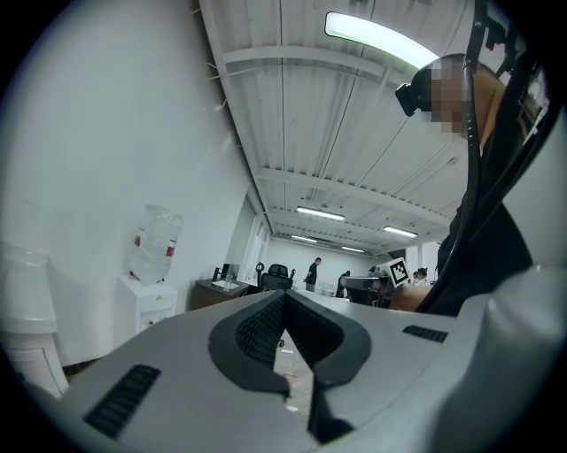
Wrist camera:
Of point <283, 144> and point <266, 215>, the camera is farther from point <266, 215>.
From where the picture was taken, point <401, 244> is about 4.04 m away.
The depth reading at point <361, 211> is 3.20 m.
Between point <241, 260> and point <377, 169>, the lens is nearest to point <377, 169>.
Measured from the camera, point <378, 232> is 3.81 m away.
